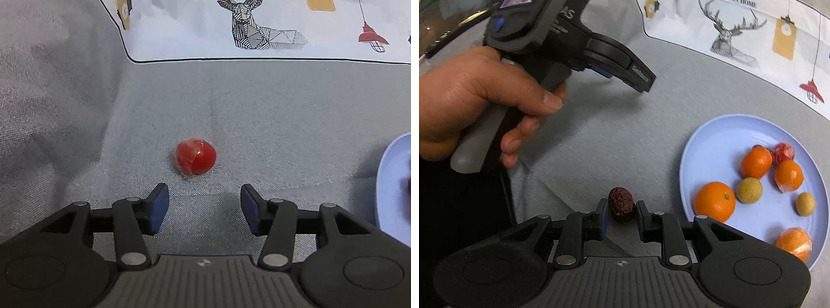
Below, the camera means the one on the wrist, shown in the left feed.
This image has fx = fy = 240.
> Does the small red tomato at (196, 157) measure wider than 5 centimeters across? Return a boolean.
False
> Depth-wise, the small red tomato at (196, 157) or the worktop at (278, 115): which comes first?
The small red tomato.
